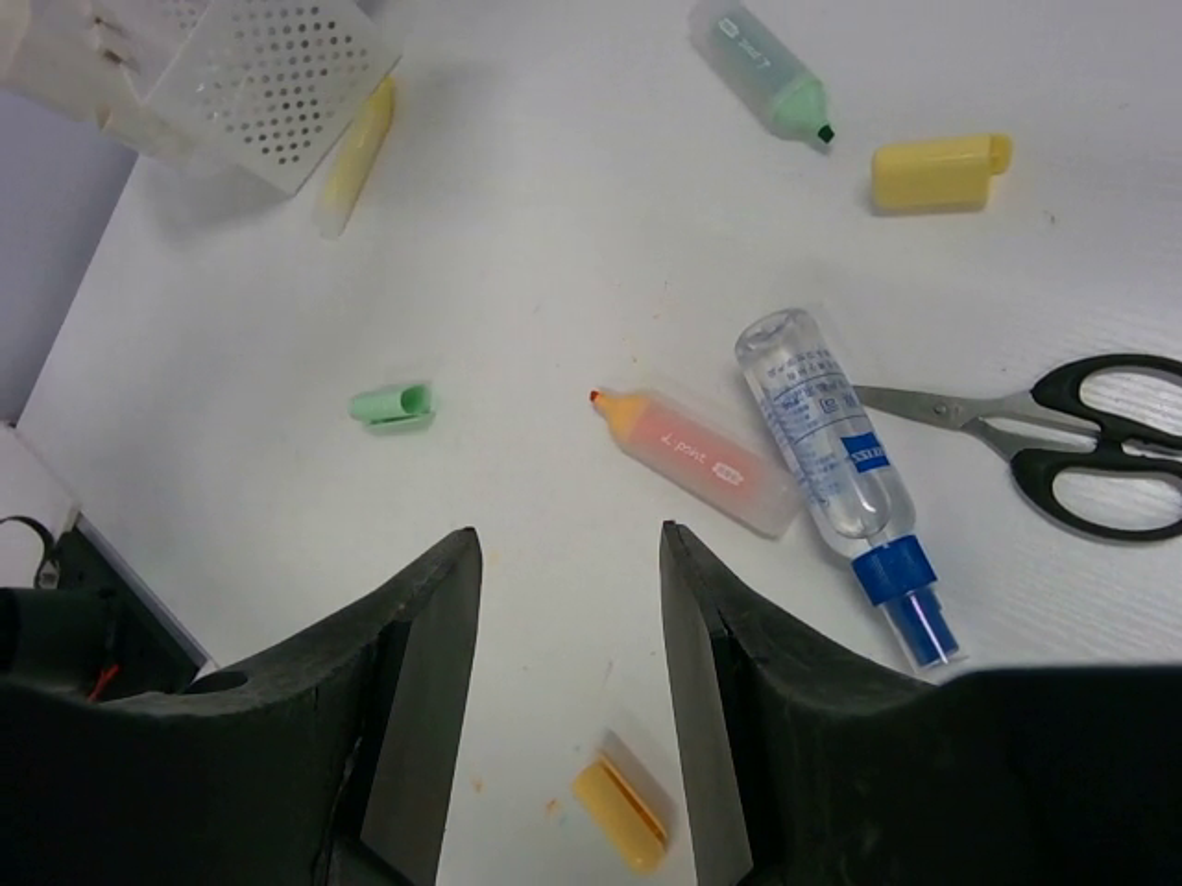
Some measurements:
The orange-pink marker at (x=752, y=490) measures 25 millimetres across.
The yellow eraser at (x=601, y=789) has a depth from the camera of 271 millimetres.
